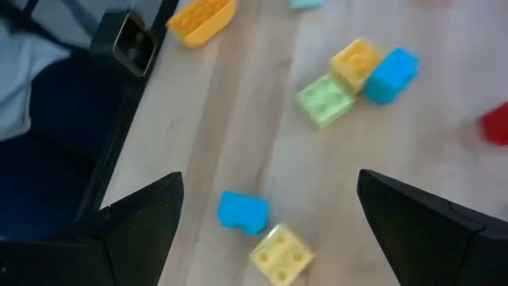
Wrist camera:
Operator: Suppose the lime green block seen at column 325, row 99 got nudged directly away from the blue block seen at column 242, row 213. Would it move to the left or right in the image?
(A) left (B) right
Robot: (B)
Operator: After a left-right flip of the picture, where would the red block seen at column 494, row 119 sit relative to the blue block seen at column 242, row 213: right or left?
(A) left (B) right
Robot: (A)
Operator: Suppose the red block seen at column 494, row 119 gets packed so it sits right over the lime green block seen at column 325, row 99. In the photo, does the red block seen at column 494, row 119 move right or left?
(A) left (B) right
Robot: (A)
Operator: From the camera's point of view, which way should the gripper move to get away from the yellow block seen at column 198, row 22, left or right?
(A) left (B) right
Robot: (B)
